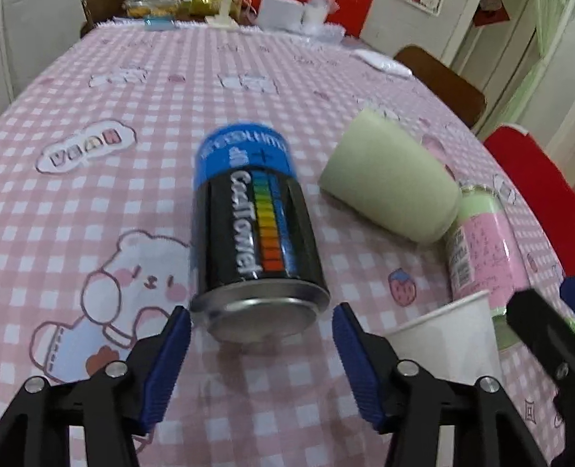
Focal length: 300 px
The range from the camera to the spot at (397, 275) is 21.9 cm.
The distance from the camera to the black-and-blue can @ (256, 233) is 12.0 cm.
The estimated depth of the bench @ (18, 212) from the camera is 15.0 cm.
The difference in camera distance, the spot at (480, 92) minus the spot at (305, 303), is 55.3 cm.
The spot at (396, 321) lies at roughly 19.2 cm from the camera.
In the comparison between the spot at (386, 104) and the spot at (390, 67), the closer to the camera is the spot at (386, 104).
The spot at (311, 285) sits 11.6 cm from the camera.
